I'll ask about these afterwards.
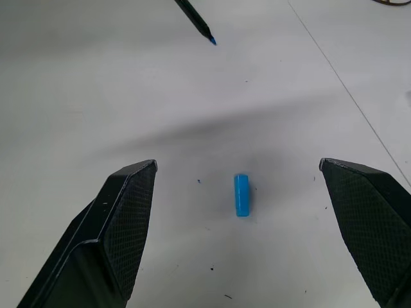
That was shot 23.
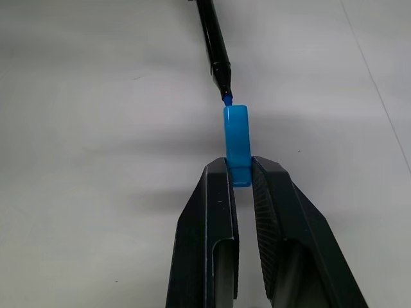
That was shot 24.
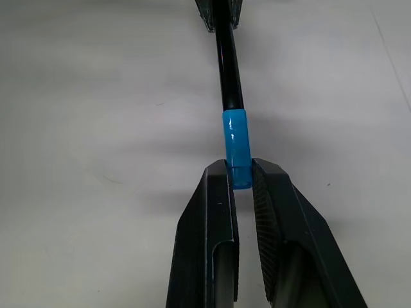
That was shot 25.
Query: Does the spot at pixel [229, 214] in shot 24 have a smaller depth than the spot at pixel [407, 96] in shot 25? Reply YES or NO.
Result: YES
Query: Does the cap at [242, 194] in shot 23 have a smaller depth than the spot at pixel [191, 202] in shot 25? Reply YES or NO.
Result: NO
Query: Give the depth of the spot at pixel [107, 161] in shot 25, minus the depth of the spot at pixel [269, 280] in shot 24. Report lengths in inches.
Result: 3.9 in
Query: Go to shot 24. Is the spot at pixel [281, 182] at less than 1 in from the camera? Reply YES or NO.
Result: NO
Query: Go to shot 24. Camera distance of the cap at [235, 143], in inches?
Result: about 4.0 in
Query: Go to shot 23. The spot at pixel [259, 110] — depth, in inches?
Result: about 10.2 in
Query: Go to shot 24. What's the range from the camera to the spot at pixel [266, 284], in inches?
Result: about 2.9 in
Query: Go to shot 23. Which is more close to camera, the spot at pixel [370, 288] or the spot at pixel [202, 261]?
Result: the spot at pixel [370, 288]
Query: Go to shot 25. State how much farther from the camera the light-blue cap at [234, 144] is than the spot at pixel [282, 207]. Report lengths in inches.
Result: about 1.3 in
